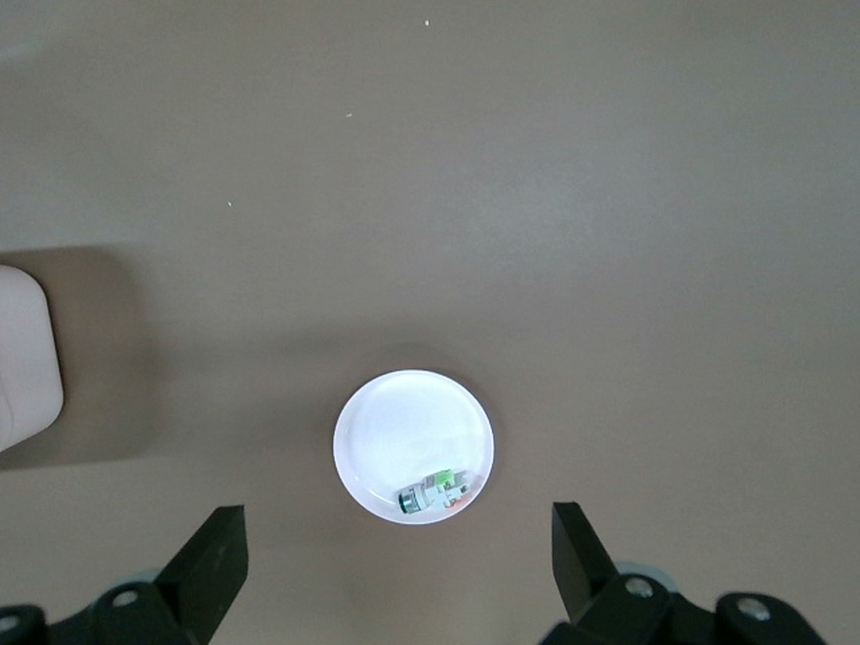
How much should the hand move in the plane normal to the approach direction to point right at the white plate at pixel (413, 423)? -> The in-plane displacement from the gripper axis to the white plate at pixel (413, 423) amounts to 1 cm left and 10 cm down.
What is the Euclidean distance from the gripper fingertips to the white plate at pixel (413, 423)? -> About 44 cm from the white plate at pixel (413, 423).
